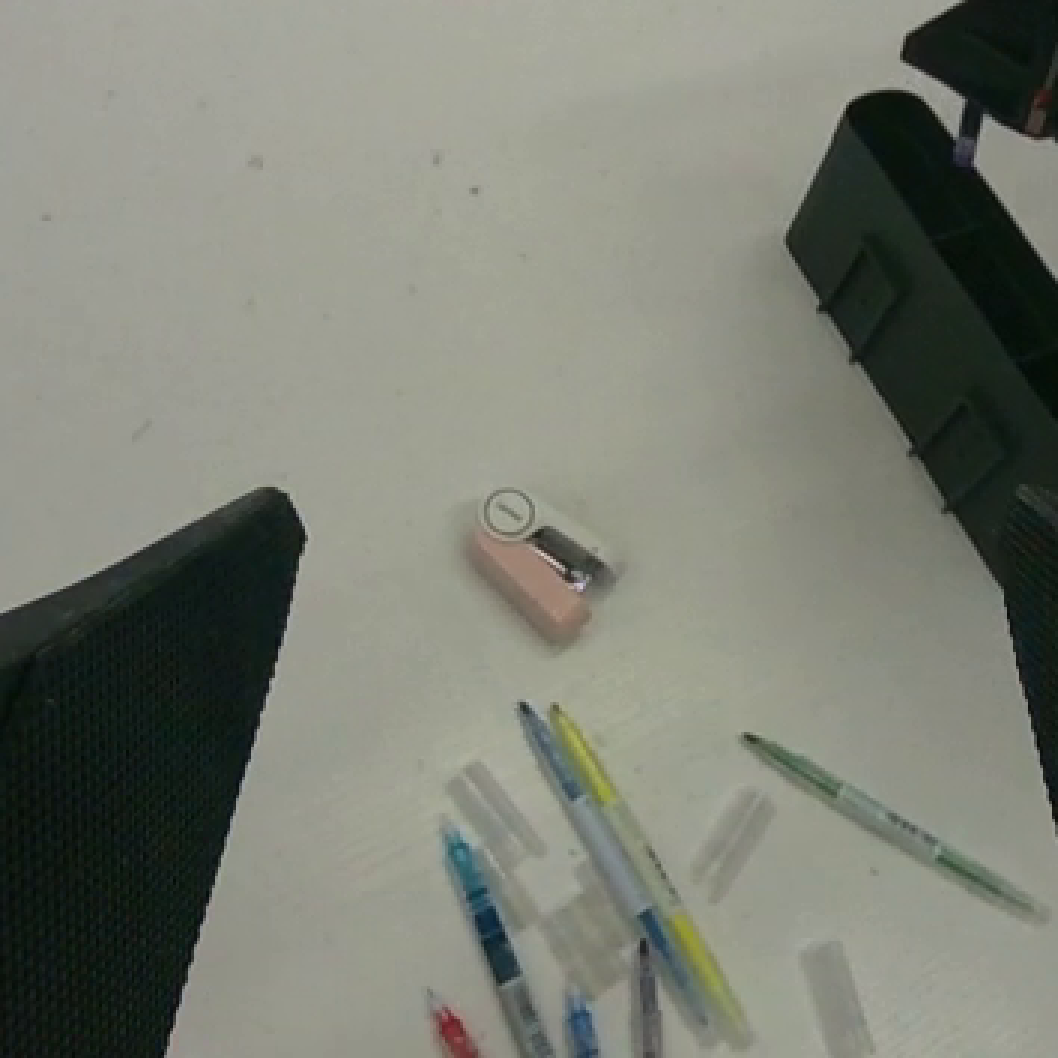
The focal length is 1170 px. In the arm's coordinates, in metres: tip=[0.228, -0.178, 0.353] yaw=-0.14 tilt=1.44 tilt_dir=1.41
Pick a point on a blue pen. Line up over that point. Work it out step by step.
Blue pen: at (491, 933)
Going straight down, the gripper lands at: (451, 954)
Offset right in the image ≈ 0.013 m
Offset up in the image ≈ 0.007 m
Image right, in the arm's axes = (cos(yaw), sin(yaw)) = (cos(-0.14), sin(-0.14)) = (0.990, -0.140)
Image up, in the arm's axes = (-sin(yaw), cos(yaw)) = (0.140, 0.990)
Move = offset right × image right + offset up × image up = 0.013 × (0.990, -0.140) + 0.007 × (0.140, 0.990) = (0.014, 0.005) m
Goal = tip + move = (0.228, -0.178) + (0.014, 0.005) = (0.242, -0.173) m
Length of the move = √(0.014² + 0.005²) = 0.015 m
Lined up already (within 0.02 m)? 0.015 < 0.02, so yes
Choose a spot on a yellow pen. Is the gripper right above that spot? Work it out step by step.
Yellow pen: at (617, 814)
Going straight down, the gripper lands at: (451, 954)
Offset right in the image ≈ 0.058 m
Offset up in the image ≈ 0.053 m
Image right, in the arm's axes = (cos(yaw), sin(yaw)) = (cos(-0.14), sin(-0.14)) = (0.990, -0.140)
Image up, in the arm's axes = (-sin(yaw), cos(yaw)) = (0.140, 0.990)
Move = offset right × image right + offset up × image up = 0.058 × (0.990, -0.140) + 0.053 × (0.140, 0.990) = (0.065, 0.044) m
Goal = tip + move = (0.228, -0.178) + (0.065, 0.044) = (0.293, -0.134) m
Length of the move = √(0.065² + 0.044²) = 0.078 m
Lined up (within 0.02 m)? 0.078 ≥ 0.02, so no
